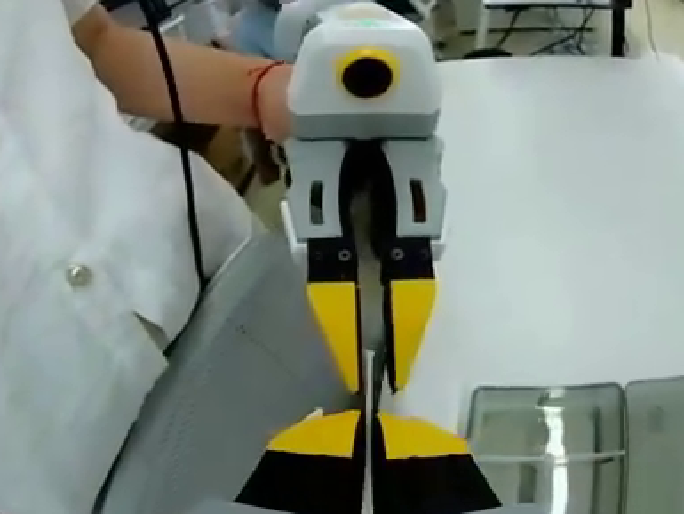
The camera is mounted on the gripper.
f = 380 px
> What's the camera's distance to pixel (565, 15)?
About 187.0 cm.
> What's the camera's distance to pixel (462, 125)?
About 50.2 cm.
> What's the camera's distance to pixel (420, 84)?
About 15.6 cm.
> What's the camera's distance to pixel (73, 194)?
About 15.1 cm.
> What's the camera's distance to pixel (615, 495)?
About 16.7 cm.
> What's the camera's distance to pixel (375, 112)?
About 17.1 cm.
